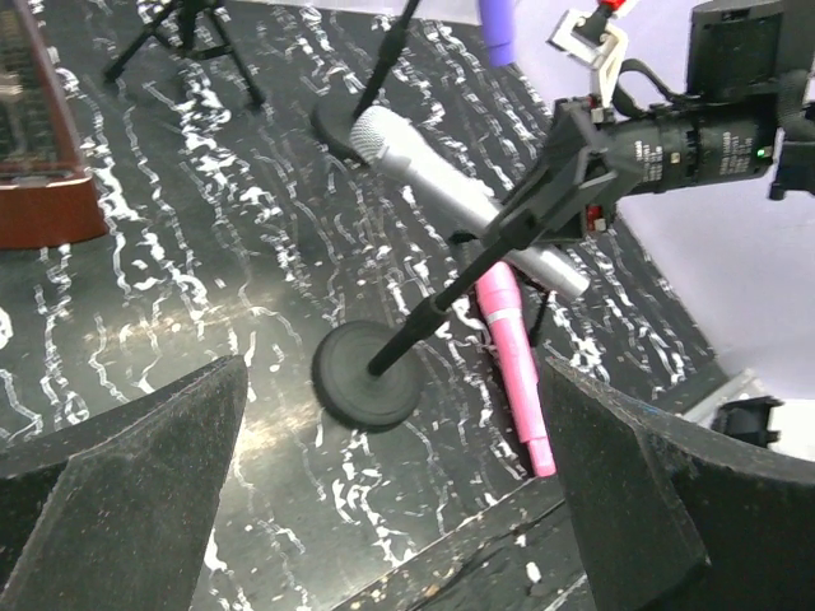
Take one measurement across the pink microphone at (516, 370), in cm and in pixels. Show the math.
Real size ≈ 3.5 cm
Opposite edges: (502, 375), (533, 366)
Size in the image = sqrt((533 - 502)^2 + (375 - 366)^2) = 32 px
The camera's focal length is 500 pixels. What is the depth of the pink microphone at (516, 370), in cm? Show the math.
Depth = focal length * real size / size in the image = 500 * 3.5 / 32 = 54.7 cm
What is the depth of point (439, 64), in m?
0.792
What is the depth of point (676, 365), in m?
0.687
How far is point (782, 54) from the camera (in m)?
0.301
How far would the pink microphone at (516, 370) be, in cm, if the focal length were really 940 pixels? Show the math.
Depth = focal length * real size / size in the image = 940 * 3.5 / 32 = 102.8 cm
